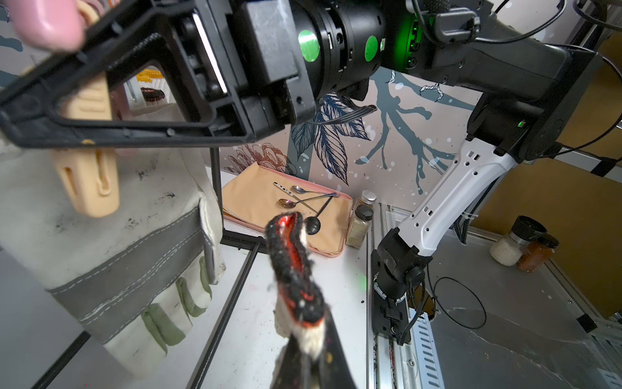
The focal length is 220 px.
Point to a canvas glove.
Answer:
(117,235)

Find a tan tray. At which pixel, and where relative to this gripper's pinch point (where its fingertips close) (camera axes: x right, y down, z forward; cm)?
(262, 198), offset (-14.2, -2.6, 56.2)

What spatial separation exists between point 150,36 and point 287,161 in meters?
0.681

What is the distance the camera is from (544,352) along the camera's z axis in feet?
1.449

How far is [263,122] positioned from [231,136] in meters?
0.017

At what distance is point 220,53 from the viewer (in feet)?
0.283

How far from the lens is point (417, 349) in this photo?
1.326ft

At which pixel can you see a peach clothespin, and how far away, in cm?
(90, 168), 9.1 cm

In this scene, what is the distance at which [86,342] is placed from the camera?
32.8 centimetres

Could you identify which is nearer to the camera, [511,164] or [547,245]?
[511,164]

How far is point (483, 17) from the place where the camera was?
0.156 m

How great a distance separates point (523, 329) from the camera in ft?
1.561

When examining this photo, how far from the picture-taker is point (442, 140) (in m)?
0.622

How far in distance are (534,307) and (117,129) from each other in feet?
2.666

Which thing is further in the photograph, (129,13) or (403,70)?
(403,70)

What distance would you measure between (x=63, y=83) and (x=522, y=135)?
16.82 inches

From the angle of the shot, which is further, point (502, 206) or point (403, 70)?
point (502, 206)

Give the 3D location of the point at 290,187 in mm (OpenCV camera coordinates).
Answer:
(-65, -9, 725)

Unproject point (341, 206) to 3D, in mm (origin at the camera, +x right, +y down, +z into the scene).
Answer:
(103, 48, 696)

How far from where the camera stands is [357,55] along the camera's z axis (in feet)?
0.445
